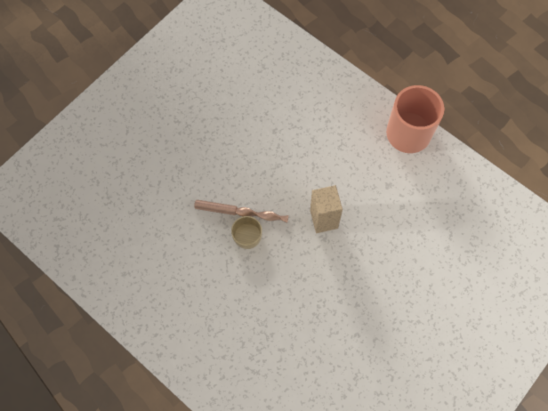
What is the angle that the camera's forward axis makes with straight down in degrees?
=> 21
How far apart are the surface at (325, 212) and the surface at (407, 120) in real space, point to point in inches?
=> 7
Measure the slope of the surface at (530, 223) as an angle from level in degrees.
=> 0
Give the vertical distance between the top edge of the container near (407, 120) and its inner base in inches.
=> 2
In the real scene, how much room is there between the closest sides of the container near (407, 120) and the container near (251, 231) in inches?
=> 7
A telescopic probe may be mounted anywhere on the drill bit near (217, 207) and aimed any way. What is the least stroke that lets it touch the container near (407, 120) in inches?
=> 6
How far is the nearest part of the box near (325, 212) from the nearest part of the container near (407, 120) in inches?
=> 4
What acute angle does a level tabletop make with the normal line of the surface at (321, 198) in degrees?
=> 90
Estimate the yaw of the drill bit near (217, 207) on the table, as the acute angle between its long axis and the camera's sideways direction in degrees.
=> 10
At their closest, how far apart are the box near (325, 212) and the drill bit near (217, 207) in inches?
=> 1
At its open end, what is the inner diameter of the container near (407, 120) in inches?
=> 2
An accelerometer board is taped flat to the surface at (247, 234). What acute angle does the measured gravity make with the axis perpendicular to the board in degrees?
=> 0
